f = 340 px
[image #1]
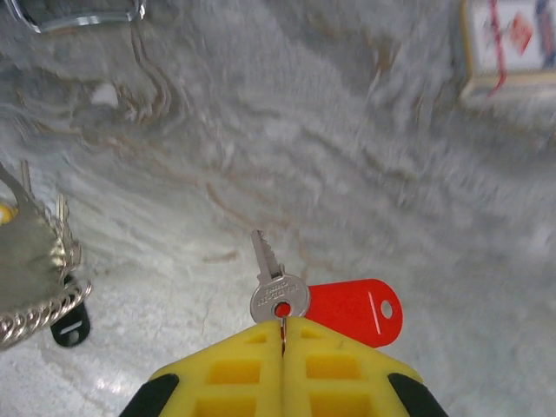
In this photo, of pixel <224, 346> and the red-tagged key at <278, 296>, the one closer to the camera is pixel <224, 346>.
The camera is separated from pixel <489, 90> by 20.8 cm.
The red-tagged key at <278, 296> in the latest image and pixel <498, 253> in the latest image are 16.4 cm apart.
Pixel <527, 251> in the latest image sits 19.7 cm from the camera.
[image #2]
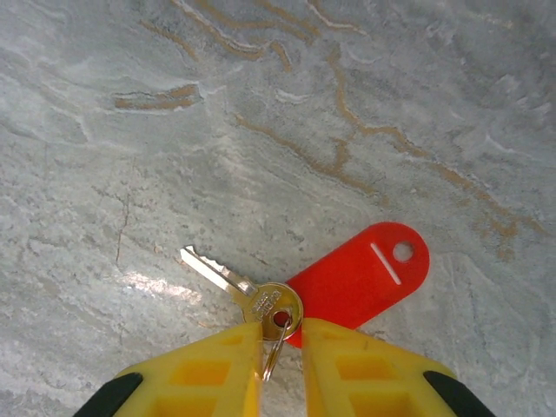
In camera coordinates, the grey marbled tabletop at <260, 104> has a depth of 9.2 cm.
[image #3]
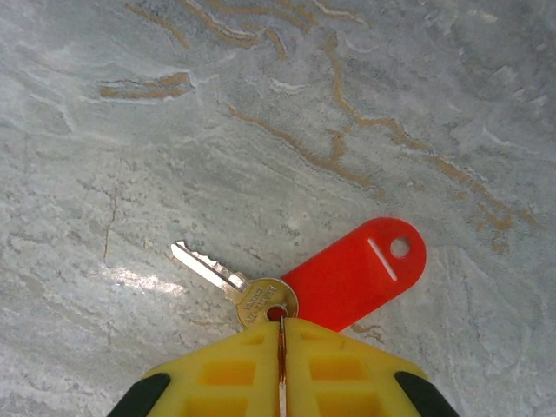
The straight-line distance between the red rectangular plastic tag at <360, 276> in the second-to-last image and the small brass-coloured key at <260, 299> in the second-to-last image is 2.9 cm.
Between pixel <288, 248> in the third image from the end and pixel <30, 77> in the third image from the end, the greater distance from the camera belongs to pixel <30, 77> in the third image from the end.
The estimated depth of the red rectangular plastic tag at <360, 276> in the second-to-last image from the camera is 9.7 cm.
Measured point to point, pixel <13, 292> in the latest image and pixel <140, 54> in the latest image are 7.7 cm apart.
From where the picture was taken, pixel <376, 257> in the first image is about 20.5 cm away.
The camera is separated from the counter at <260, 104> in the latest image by 8.9 cm.
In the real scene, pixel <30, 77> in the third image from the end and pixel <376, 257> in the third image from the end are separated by 28.5 cm, point to point.
